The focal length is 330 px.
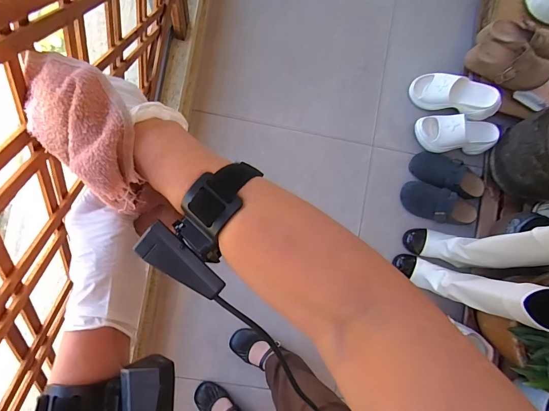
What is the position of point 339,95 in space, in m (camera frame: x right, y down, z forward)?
(0.204, -0.349, 1.067)

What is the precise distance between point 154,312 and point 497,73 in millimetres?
1250

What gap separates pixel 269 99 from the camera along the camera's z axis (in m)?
1.036

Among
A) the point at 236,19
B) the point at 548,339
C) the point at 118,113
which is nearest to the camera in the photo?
the point at 118,113

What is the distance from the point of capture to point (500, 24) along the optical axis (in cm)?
102.2

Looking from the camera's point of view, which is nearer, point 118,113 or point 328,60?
point 118,113

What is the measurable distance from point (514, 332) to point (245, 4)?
3.802 ft

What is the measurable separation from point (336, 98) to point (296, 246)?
961 millimetres

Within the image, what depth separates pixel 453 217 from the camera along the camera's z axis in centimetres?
108.1

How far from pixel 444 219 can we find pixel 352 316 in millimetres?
996

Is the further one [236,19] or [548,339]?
[236,19]

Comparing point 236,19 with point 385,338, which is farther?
point 236,19

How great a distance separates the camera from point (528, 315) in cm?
71.1

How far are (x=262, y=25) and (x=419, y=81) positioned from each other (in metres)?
0.525

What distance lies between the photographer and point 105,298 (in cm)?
23.5

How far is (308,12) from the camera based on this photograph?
1.024 metres

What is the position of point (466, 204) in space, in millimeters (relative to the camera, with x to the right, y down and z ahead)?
(592, -2, 1084)

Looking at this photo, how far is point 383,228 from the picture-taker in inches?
43.90

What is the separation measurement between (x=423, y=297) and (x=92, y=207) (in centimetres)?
25.3

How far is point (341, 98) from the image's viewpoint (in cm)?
106.9

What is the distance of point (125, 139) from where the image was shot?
226 mm

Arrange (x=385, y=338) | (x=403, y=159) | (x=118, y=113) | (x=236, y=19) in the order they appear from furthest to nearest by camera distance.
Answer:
1. (x=403, y=159)
2. (x=236, y=19)
3. (x=118, y=113)
4. (x=385, y=338)

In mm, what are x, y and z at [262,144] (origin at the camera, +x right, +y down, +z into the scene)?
(-42, -199, 1060)
